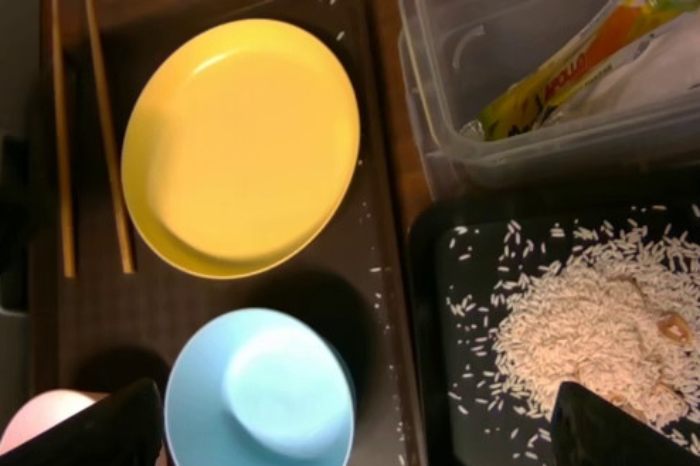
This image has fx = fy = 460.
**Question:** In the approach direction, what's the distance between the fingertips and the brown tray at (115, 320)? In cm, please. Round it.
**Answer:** It's 22cm.

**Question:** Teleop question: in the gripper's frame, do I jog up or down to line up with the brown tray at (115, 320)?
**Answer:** Go down.

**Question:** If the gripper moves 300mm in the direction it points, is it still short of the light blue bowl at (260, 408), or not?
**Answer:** No

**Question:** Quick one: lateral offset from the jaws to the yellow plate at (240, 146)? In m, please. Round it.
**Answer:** I'd say 0.08m to the left.

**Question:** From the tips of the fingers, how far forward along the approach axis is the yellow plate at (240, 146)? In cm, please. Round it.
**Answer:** Close to 26cm.

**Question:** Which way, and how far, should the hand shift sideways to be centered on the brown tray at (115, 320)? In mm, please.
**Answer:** It comes to 182mm to the left.

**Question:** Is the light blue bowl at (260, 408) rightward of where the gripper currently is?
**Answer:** No

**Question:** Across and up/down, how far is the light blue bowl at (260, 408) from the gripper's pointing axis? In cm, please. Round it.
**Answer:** Go 6cm to the left and 15cm down.

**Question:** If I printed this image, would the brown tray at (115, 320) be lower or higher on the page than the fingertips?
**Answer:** The brown tray at (115, 320) is higher in the image.

